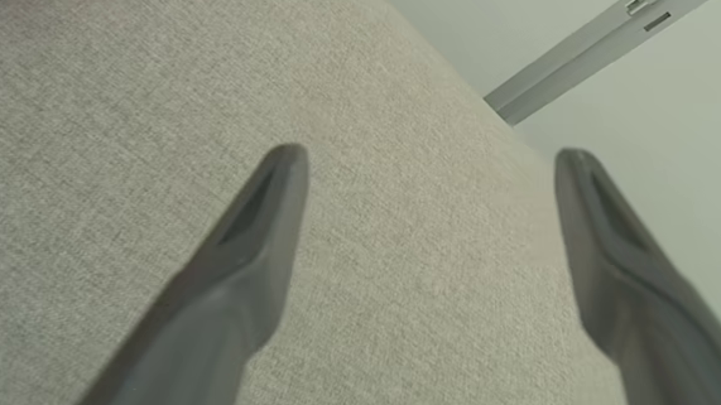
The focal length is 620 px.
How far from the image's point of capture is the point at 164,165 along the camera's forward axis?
0.743ft

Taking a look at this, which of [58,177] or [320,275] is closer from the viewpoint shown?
[58,177]

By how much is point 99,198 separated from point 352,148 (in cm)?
13.3

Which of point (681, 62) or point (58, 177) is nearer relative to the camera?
point (58, 177)

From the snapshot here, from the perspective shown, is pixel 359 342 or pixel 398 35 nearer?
pixel 359 342

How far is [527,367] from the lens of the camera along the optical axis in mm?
322

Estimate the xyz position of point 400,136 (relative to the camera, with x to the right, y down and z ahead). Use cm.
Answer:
(2.3, -3.7, 34.5)

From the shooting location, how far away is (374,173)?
0.309 meters

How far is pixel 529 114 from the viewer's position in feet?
2.771

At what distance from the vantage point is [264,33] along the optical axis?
303 millimetres

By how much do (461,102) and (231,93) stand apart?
21.7 centimetres

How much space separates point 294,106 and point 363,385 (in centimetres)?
12.9

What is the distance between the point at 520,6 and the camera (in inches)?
29.27

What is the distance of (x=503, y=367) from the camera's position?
306mm

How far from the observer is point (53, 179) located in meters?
0.197

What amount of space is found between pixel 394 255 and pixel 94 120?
141mm

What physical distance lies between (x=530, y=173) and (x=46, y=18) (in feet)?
1.158

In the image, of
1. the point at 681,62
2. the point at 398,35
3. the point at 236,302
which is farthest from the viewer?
the point at 681,62

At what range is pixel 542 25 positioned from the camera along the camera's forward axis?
0.755 metres

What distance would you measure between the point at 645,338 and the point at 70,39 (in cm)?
21.7

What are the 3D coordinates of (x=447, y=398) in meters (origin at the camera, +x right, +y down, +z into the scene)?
(0.038, 0.083, 0.272)

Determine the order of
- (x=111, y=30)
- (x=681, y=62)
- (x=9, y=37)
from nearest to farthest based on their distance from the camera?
(x=9, y=37)
(x=111, y=30)
(x=681, y=62)

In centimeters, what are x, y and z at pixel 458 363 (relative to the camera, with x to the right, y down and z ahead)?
(4.5, 7.3, 28.6)
